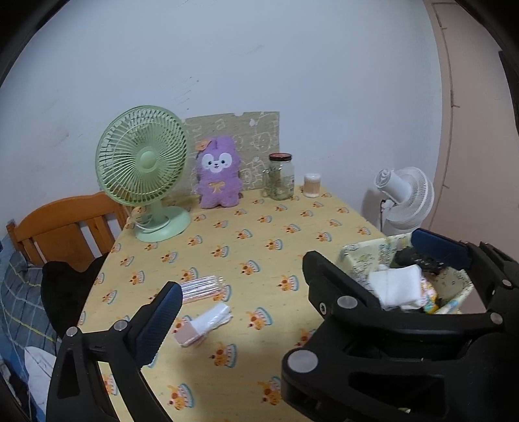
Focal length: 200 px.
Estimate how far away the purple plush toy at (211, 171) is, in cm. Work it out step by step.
Real span ≈ 12.6 cm
Edges: (197, 173), (238, 170)
Apparent span = √((238 − 197)² + (173 − 170)²) = 41 px
Depth = focal length × real span ÷ apparent span = 200 × 12.6 ÷ 41 = 61.5 cm
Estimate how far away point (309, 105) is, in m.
0.606
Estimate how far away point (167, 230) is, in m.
0.479
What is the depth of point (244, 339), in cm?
24.8
